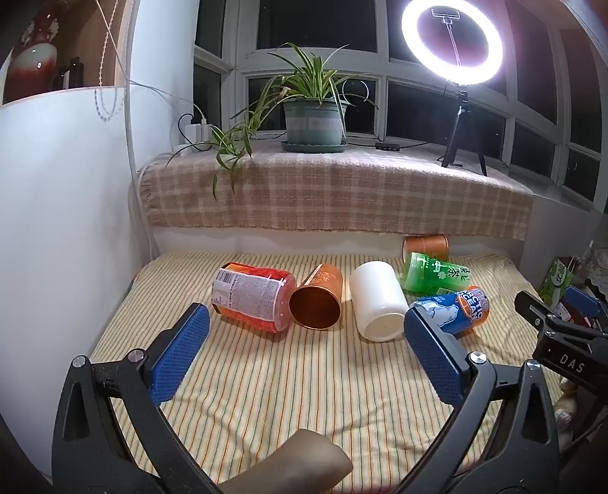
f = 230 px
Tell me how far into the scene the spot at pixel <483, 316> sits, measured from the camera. 25.5 cm
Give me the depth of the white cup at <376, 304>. 26.7 cm
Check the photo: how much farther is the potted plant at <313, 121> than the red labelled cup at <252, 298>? 16.5 cm
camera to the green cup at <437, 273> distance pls 33.5 cm
